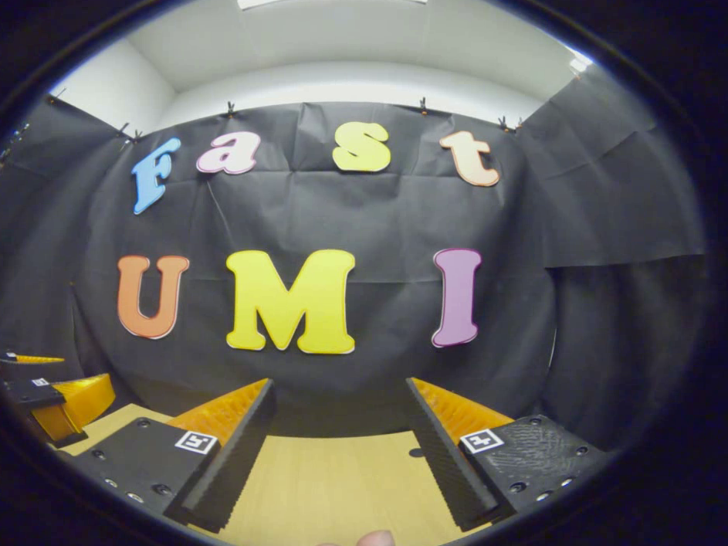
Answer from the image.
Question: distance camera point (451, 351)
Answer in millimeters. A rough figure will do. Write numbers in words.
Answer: Six hundred forty-four millimetres.

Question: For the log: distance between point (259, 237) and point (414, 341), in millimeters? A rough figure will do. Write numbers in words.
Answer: Five hundred twenty-two millimetres.

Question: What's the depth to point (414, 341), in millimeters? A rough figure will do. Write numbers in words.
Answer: Six hundred twenty-nine millimetres.

